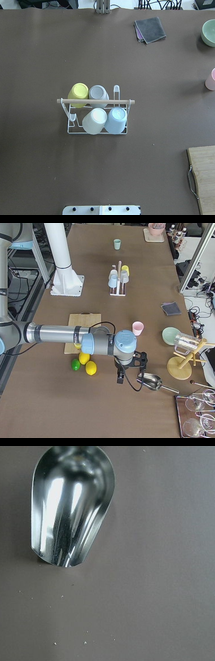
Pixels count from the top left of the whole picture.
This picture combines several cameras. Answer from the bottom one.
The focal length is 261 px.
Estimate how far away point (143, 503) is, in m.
0.338
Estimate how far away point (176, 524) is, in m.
0.337
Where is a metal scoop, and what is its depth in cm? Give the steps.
Location: (70, 508)
Edge pixels: (31, 505), (108, 507)
Apparent span = sqrt((108 - 31)^2 + (507 - 505)^2) = 77 px
Physical span: about 9.2 cm
Depth = focal length * physical span / apparent span = 261 * 9.2 / 77 = 31.2 cm
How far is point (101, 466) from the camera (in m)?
0.301
